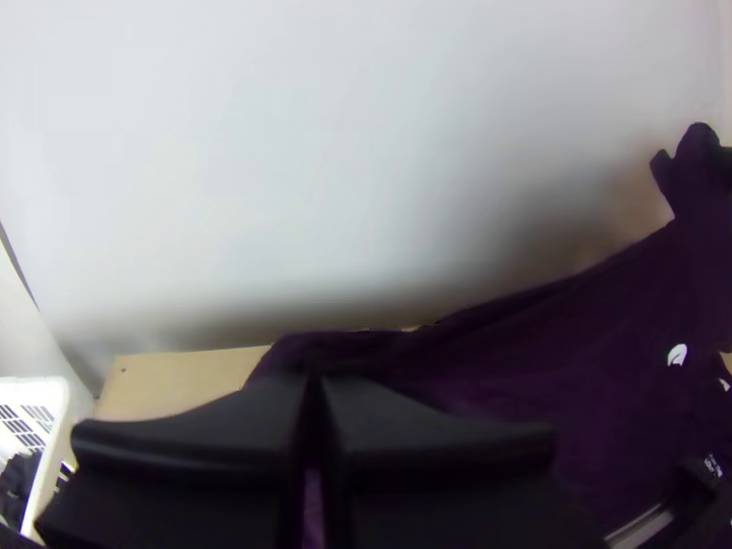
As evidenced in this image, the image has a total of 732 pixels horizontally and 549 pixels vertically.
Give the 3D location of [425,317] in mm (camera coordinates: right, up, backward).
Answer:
(117, -83, -677)

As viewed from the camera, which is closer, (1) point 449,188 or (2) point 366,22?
(2) point 366,22

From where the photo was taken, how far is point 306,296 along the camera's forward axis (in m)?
0.617

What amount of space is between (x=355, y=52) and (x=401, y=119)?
0.117m

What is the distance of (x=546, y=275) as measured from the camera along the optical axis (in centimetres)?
65.8

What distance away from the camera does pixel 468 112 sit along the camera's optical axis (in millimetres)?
476

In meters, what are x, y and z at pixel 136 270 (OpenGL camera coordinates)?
(-0.417, 0.008, -0.545)

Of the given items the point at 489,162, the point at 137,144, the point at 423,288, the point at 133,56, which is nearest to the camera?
the point at 133,56

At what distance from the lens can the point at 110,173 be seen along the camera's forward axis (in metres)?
0.441

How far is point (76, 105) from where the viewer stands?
36.4 centimetres

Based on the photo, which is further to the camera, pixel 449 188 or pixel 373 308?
pixel 373 308

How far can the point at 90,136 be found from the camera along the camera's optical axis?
0.400m

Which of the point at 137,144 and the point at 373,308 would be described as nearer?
the point at 137,144

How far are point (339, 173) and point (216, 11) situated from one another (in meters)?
0.305

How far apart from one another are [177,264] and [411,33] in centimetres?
53.4

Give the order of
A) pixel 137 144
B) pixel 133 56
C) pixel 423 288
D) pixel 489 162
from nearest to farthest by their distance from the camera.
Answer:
pixel 133 56 < pixel 137 144 < pixel 489 162 < pixel 423 288

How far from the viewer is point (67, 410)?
0.264m

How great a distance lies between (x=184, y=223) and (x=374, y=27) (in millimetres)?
420

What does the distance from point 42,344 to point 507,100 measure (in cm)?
117.1

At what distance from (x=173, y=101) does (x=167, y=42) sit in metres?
0.094

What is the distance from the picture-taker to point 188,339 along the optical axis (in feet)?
2.108

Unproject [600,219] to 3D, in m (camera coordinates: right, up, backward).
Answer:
(0.491, 0.114, -0.603)

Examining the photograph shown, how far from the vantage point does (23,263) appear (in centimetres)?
49.2
